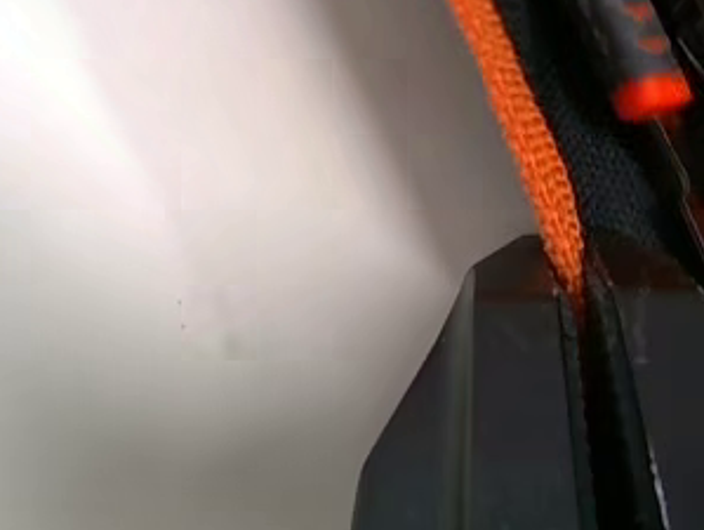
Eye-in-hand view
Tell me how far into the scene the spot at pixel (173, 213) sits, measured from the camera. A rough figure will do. Estimated at 105 mm.
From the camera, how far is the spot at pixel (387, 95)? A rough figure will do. 111 mm or so.
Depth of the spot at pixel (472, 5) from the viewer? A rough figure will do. I'd estimate 93 mm.
